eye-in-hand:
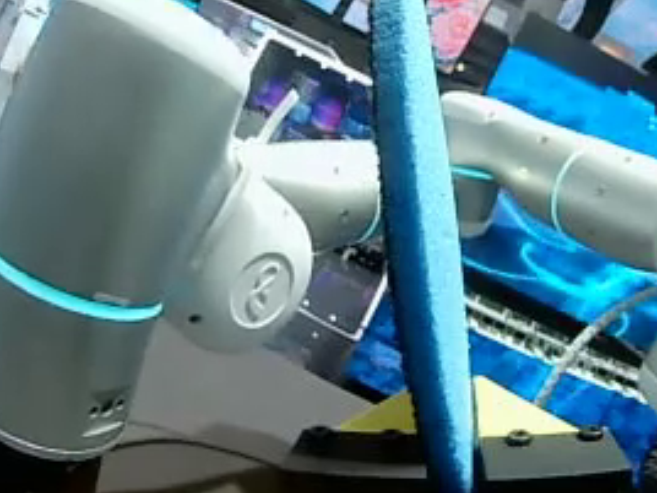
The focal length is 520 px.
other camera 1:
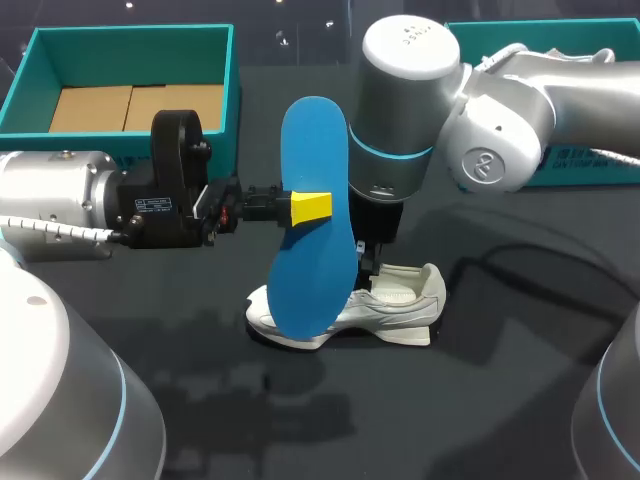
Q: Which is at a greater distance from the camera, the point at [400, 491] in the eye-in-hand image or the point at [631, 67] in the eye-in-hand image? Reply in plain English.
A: The point at [631, 67] in the eye-in-hand image is farther.
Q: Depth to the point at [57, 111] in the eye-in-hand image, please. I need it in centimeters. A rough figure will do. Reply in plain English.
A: About 16cm from the camera.
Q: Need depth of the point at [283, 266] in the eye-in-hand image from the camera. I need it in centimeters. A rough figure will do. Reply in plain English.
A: Depth: 28cm.
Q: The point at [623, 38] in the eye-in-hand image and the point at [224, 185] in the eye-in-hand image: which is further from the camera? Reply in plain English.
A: The point at [623, 38] in the eye-in-hand image is further.
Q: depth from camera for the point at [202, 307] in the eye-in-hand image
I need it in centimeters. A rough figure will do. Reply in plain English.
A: 26cm from the camera.
